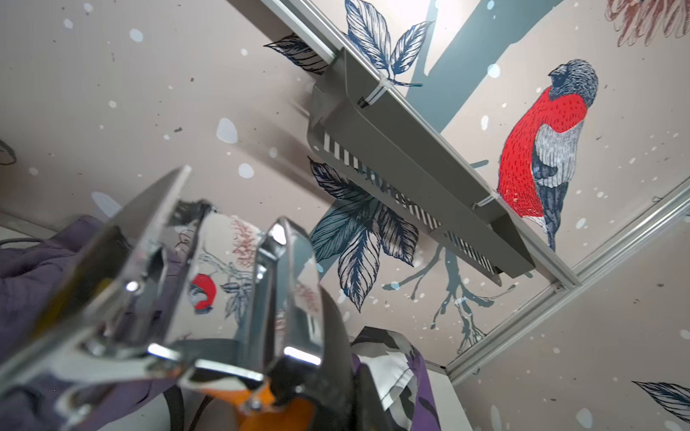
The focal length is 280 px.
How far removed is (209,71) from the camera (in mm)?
364

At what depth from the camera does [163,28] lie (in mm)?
330

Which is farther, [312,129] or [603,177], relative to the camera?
[603,177]

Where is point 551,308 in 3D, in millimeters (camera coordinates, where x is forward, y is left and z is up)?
(761, -549, -232)

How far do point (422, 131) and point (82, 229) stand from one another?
1.613 ft

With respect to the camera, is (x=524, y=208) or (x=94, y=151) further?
(x=524, y=208)

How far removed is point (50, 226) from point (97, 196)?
0.082 m

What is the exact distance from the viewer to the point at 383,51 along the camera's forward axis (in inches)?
15.61

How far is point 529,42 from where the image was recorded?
436mm

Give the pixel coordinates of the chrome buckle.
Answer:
(213, 318)

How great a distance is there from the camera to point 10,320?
8.25 inches

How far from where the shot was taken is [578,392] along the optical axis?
0.649 metres

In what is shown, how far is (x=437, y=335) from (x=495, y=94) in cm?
60.1

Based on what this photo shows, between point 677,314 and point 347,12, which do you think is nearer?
point 347,12

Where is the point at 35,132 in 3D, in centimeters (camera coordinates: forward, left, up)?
(35.4, 38.4, 9.7)

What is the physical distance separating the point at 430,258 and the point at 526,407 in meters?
0.452

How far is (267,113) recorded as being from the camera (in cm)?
40.6

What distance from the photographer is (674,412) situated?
20.91 inches
